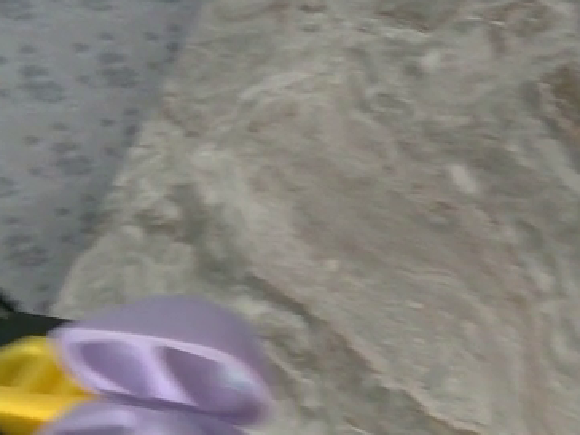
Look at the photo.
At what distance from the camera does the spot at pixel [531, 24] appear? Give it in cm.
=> roughly 41.7 cm
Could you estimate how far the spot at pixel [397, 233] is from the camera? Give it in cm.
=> roughly 42.6 cm
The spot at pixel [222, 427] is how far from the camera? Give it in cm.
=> roughly 11.5 cm
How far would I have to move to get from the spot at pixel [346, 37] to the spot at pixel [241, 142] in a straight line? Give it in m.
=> roughly 0.136 m
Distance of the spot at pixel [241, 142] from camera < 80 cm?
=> yes
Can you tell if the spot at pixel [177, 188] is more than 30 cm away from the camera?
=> yes
